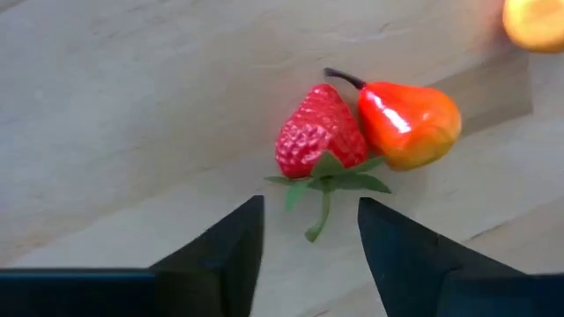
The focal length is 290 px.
Someone meant to say 'the left one' of the red strawberry at column 315, row 134 and the orange-red pear at column 410, row 123, as the camera sees them, but said 'the right one' by mistake. Which did they intend, the red strawberry at column 315, row 134 or the orange-red pear at column 410, row 123?
the red strawberry
The arm sets a ruler down so it separates the red strawberry at column 315, row 134 from the orange-red pear at column 410, row 123. Which side of the ruler is the red strawberry at column 315, row 134 on in the image, right or left?
left
